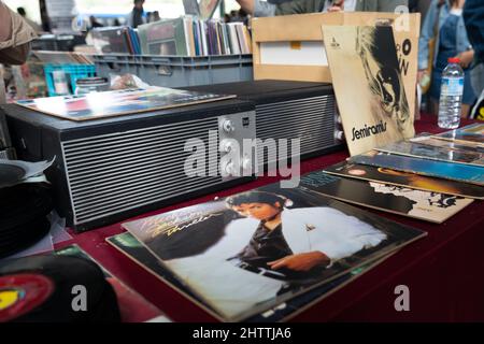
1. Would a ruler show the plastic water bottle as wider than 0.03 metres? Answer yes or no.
yes
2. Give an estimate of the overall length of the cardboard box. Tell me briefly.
It's about 0.42 metres long.
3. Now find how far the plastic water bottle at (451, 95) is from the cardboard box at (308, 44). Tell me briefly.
They're about 0.44 metres apart.
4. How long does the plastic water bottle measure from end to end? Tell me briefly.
around 0.19 metres
